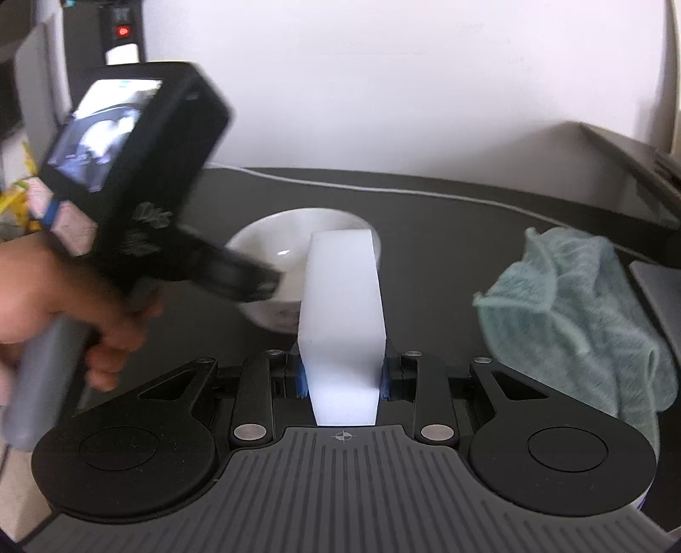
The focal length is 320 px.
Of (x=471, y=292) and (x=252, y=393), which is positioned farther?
(x=471, y=292)

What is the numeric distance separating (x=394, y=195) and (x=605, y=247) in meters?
0.271

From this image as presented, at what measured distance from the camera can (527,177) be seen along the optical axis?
39.6 cm

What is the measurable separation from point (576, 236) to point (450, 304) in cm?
18.2

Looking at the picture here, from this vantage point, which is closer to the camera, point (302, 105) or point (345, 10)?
point (345, 10)

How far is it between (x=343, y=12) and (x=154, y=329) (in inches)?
17.57

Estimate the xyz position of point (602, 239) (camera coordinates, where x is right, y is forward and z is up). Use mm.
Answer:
(277, 263, 49)

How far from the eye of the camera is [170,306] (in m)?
0.274

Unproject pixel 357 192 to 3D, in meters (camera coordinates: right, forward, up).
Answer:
(0.014, 0.417, 0.123)

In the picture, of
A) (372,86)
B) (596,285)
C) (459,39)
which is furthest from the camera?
(372,86)

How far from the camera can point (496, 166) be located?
1.318 ft

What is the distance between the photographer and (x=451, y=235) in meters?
0.329

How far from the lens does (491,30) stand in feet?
0.915

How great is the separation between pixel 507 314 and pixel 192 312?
26.0 centimetres

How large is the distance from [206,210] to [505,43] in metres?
0.466

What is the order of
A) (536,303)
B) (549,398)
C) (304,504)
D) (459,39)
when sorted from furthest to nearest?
(459,39), (536,303), (549,398), (304,504)

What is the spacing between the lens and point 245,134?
0.477m

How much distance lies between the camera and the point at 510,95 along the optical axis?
1.081 feet

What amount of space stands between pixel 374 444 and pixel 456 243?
0.955ft

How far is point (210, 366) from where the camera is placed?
8.6cm

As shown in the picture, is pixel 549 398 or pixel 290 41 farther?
pixel 290 41

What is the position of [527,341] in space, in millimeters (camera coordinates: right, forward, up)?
(124, 194, -40)

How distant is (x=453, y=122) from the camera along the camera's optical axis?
15.04 inches
